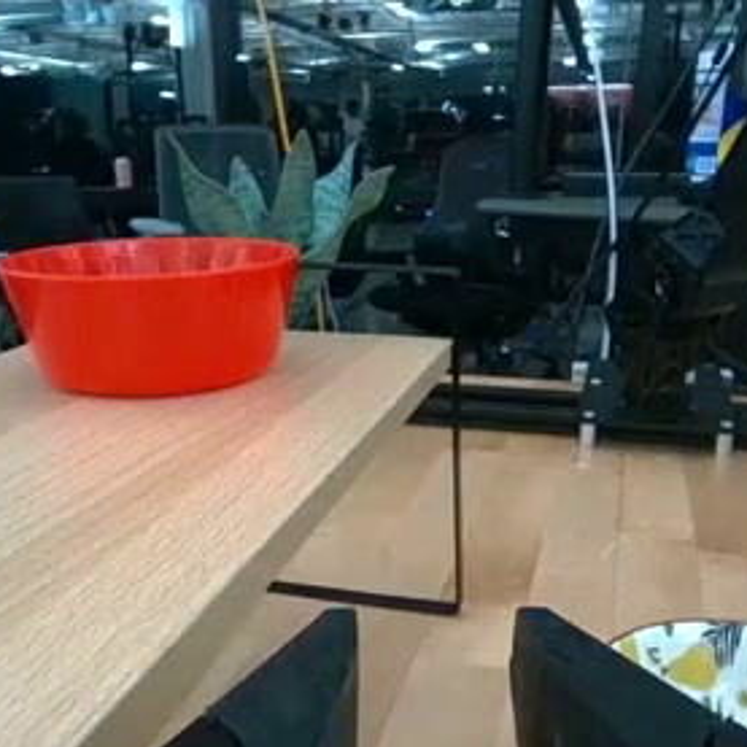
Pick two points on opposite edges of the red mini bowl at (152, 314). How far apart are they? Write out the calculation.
Actual size ≈ 10.1 cm
Edges: (17, 316), (281, 316)
Size in the image = 281 − 17 = 264 px
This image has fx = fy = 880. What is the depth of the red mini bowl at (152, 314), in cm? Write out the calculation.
Distance from the camera = focal length × actual size / size in the image = 880 × 10.1 / 264 = 33.7 cm
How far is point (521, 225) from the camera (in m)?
1.337
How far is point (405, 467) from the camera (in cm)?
69.4
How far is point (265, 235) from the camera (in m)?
0.700
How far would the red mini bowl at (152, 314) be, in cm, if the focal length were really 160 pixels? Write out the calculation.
Distance from the camera = focal length × actual size / size in the image = 160 × 10.1 / 264 = 6.1 cm
